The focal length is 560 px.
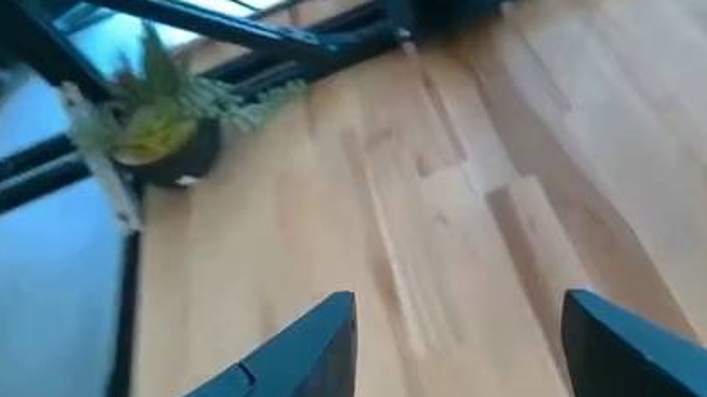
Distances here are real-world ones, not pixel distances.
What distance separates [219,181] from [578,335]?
1.652 feet

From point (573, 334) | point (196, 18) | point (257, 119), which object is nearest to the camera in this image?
point (573, 334)

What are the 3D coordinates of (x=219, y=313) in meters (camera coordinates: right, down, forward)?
(-0.108, 0.095, 0.468)

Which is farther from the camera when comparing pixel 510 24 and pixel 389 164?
pixel 510 24

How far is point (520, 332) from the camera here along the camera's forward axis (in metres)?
0.363

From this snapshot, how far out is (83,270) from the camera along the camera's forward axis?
1.912ft

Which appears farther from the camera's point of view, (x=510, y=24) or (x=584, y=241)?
(x=510, y=24)

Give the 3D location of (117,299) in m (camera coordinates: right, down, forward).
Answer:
(-0.210, 0.092, 0.522)

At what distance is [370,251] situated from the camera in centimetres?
44.9

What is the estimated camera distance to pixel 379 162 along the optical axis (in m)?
0.501

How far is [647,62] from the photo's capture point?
0.455 metres

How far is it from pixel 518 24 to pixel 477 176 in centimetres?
18.7

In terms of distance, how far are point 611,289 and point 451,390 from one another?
12.7 cm

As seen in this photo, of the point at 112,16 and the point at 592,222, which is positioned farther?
the point at 112,16

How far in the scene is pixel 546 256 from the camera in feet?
1.272

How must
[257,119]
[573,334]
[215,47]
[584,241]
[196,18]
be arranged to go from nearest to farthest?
1. [573,334]
2. [584,241]
3. [196,18]
4. [257,119]
5. [215,47]

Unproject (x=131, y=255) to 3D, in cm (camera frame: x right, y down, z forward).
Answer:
(-20.8, 5.4, 55.0)

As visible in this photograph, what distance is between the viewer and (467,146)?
1.557 ft

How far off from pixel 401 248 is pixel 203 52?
0.405 meters

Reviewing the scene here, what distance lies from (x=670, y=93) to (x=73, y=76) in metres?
0.533

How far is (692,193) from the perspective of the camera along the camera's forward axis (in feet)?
1.223

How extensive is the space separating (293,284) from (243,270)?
5.4 centimetres

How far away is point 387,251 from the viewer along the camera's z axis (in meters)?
0.443
